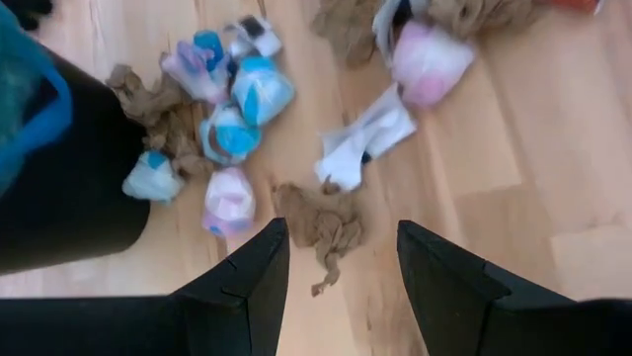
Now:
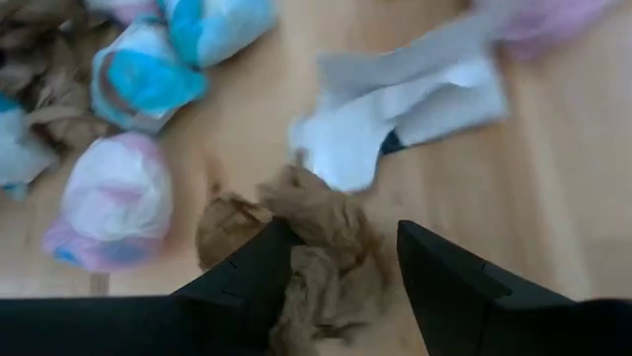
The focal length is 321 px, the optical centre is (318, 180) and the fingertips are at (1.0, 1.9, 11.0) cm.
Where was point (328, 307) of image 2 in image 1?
[336, 239]
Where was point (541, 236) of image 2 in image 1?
[437, 200]
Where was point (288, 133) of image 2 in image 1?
[315, 166]
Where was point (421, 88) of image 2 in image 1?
[372, 131]
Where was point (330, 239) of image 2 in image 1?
[339, 212]
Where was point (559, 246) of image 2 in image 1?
[446, 205]
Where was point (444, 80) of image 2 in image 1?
[382, 125]
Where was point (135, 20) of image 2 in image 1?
[220, 104]
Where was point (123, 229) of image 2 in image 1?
[238, 215]
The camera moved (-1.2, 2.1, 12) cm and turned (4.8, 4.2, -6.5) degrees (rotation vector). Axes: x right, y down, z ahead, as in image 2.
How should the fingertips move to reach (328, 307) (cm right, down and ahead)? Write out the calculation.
Same point in image 1: (336, 239)
Lens distortion: small
Without the rotation = (336, 239) rotated by (-4.8, -4.2, 6.5) degrees = (304, 268)
Parallax in y = 268 − 307 = -39 px
Pixels from centre = 268 − 180 = 88 px
Depth = (focal length × move down − pixels from centre × move ahead) / parallax = (321 × 2.1 − 88 × 12) / (-39) = (674.1 − 1056) / (-39) = -381.9 / (-39) = 9.8 cm
Right of the camera = (x − centre x) × depth / focal length = (328 − 318) × 9.8 / 321 = 0.3 cm
Down from the camera = (y − centre y) × depth / focal length = (307 − 180) × 9.8 / 321 = 3.9 cm
From the fingertips = (right, down, depth) − fingertips = (0.3, 3.9, 9.8) − (1.0, 1.9, 11.0) = (-0.7, 2.0, -1.2) cm
Between the fingers? maybe
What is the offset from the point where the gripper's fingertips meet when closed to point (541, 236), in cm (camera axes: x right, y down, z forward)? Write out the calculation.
Same point in image 1: (437, 200)
Lens distortion: small
Without the rotation = (437, 200) rotated by (-4.8, -4.2, 6.5) degrees = (408, 238)
Parallax in x = 408 − 541 = -133 px
Pixels from centre = 408 − 318 = 90 px
Depth = (focal length × move right − pixels from centre × move ahead) / parallax = (321 × (-1.2) − 90 × 12) / (-133) = (-385.2 − 1080) / (-133) = -1465.2 / (-133) = 11.0 cm
Right of the camera ≈ 7.8 cm
Down from the camera ≈ 1.9 cm
From the fingertips = (right, down, depth) − fingertips = (7.8, 1.9, 11.0) − (1.0, 1.9, 11.0) = (6.8, 0.0, 0.0) cm
Between the fingers? no
